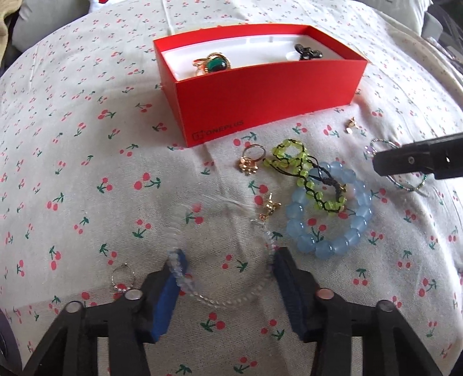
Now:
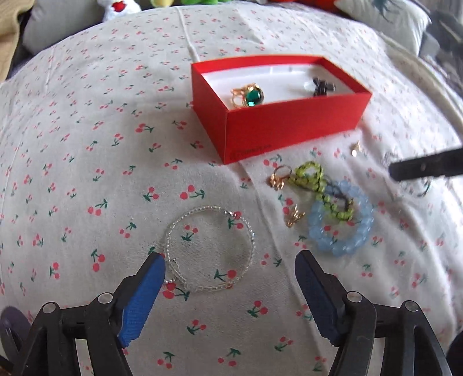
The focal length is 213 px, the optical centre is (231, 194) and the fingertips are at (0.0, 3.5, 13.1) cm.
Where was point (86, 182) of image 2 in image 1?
[49, 176]
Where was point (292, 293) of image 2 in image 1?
[257, 305]
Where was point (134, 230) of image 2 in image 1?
[87, 225]
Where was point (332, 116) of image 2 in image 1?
[319, 87]
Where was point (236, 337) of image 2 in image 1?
[187, 354]
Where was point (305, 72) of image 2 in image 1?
[288, 43]
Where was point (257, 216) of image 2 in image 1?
[221, 208]
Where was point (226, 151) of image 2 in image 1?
[186, 131]
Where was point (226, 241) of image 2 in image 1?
[182, 239]
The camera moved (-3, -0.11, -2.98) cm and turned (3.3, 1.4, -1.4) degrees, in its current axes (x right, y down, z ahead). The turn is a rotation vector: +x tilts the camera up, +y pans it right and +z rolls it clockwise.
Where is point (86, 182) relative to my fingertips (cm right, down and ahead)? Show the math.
In image 1: (49, 176)
Lens distortion: too large to triangulate
Estimated depth ≈ 16.2 cm
Right of the camera ≈ -13.3 cm
Down from the camera ≈ -1.1 cm
Offset = (right, down, depth) − fingertips = (-13.3, -1.1, 16.2) − (0.0, 3.5, 13.1) = (-13.3, -4.6, 3.1) cm
Would the fingertips close on that exact spot? no
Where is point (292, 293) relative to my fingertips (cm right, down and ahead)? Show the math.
In image 1: (257, 305)
Lens distortion: too large to triangulate
Estimated depth ≈ 12.9 cm
Right of the camera ≈ 4.1 cm
Down from the camera ≈ 6.7 cm
Offset = (right, down, depth) − fingertips = (4.1, 6.7, 12.9) − (0.0, 3.5, 13.1) = (4.1, 3.2, -0.2) cm
Would the fingertips close on that exact spot? no
